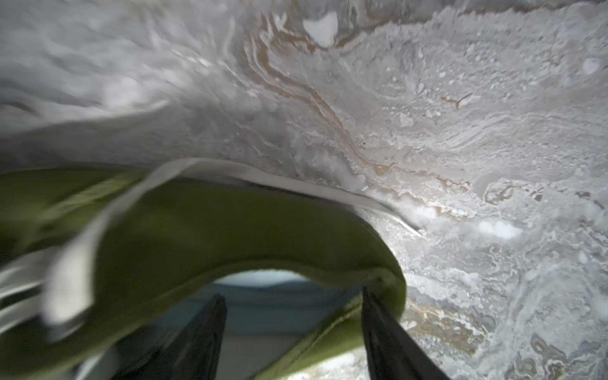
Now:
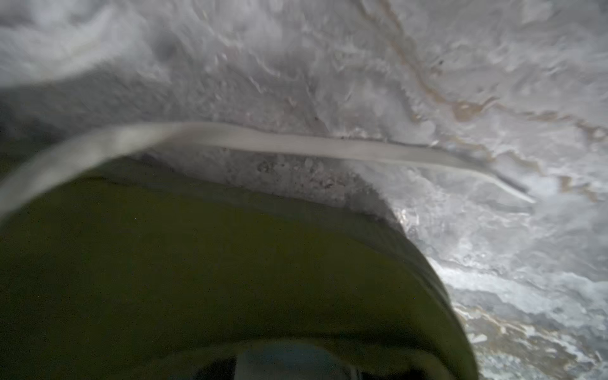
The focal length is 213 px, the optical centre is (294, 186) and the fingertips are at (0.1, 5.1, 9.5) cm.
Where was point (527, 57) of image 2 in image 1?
[406, 143]
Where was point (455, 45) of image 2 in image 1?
[370, 135]
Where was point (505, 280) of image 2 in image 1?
[419, 277]
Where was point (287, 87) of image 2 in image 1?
[277, 153]
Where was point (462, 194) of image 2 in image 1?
[386, 219]
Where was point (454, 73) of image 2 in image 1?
[372, 149]
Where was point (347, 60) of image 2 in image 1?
[313, 139]
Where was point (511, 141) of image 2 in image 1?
[407, 186]
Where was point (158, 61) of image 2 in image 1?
[192, 134]
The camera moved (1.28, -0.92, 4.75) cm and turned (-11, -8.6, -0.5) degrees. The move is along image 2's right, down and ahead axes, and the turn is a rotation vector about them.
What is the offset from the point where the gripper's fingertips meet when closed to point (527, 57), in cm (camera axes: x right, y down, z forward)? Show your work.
In image 1: (406, 143)
Lens distortion: small
With the camera's turn undone = (406, 143) rotated by (11, 8.6, 0.5) degrees = (461, 92)
Shift in x = 461 - 527 = -66 px
Pixels from centre = 461 - 294 = 167 px
Depth = (focal length * move right - pixels from centre * move ahead) / shift = (213 * 1.28 - 167 * 4.75) / (-66) = (272.64 - 793.25) / (-66) = -520.61 / (-66) = 7.9 cm
Right of the camera ≈ 8.6 cm
Down from the camera ≈ -4.4 cm
From the fingertips = (right, down, depth) - fingertips = (8.6, -4.4, 7.9) - (0.1, 5.1, 9.5) = (8.5, -9.5, -1.6) cm
Would closing now pinch that exact spot? no
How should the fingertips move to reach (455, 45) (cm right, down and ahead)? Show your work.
In image 1: (370, 135)
Lens distortion: small
With the camera's turn undone = (370, 135) rotated by (11, 8.6, 0.5) degrees = (416, 84)
Shift in x = 416 - 455 = -39 px
Pixels from centre = 416 - 294 = 122 px
Depth = (focal length * move right - pixels from centre * move ahead) / shift = (213 * 1.28 - 122 * 4.75) / (-39) = (272.64 - 579.5) / (-39) = -306.86 / (-39) = 7.9 cm
Right of the camera ≈ 6.0 cm
Down from the camera ≈ -4.8 cm
From the fingertips = (right, down, depth) - fingertips = (6.0, -4.8, 7.9) - (0.1, 5.1, 9.5) = (5.9, -9.9, -1.6) cm
Would closing now pinch that exact spot? no
